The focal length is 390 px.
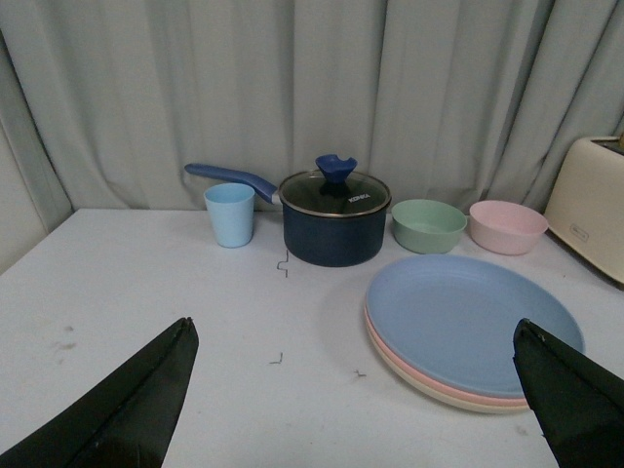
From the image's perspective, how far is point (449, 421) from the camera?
355 millimetres

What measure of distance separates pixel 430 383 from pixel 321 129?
0.41 meters

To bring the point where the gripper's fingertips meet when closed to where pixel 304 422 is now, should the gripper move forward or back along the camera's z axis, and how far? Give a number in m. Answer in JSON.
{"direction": "forward", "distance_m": 0.252}

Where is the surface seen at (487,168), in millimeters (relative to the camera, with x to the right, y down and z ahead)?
(296, -120, 651)

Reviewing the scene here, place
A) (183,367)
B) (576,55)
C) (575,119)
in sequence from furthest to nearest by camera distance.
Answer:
1. (575,119)
2. (576,55)
3. (183,367)

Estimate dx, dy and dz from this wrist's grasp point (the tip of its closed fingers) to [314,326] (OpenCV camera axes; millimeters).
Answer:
(-6, 81, 361)

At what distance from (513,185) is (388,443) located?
1.703ft

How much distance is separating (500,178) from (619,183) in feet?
0.57

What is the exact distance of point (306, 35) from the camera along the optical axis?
20.63 inches

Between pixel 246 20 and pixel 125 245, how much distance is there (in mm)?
379

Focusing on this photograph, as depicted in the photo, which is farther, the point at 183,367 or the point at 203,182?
the point at 203,182

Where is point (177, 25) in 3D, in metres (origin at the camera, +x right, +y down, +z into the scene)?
(-0.184, -0.294, 0.531)

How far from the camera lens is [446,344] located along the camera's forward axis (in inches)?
16.94

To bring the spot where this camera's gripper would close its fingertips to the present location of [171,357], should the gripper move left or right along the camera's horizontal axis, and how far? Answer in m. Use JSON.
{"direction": "left", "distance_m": 0.039}

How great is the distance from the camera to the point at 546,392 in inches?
3.44

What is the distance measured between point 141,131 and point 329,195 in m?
0.31

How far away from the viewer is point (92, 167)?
64.4cm

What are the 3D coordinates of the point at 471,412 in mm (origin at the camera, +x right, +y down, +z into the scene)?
(150, 163, 363)

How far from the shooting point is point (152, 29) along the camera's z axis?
52.1 centimetres

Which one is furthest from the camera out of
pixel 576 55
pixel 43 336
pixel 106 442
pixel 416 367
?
pixel 576 55

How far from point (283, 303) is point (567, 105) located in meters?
0.53

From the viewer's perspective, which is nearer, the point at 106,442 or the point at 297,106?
the point at 106,442

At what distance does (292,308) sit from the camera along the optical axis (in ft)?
1.60

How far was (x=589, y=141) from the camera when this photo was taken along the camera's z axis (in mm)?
594

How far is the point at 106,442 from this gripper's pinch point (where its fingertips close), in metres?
0.06

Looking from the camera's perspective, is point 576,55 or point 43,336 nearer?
point 43,336

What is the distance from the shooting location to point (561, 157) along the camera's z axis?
2.103ft
